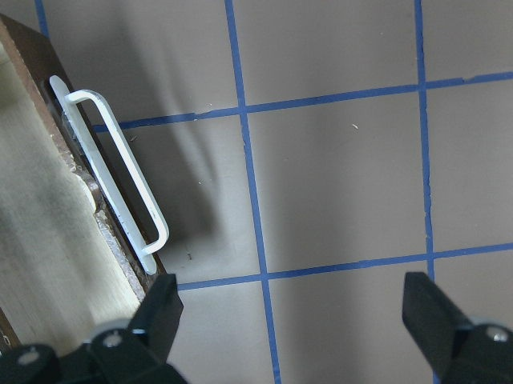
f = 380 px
In the gripper's forward direction, the gap from the tips to the long white bar handle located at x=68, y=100 measures 19.5 cm.
In the eye-in-hand camera, the up/down gap between the gripper's aim and the long white bar handle is 8.1 cm up.
To line up with the long white bar handle, the gripper must shift left.
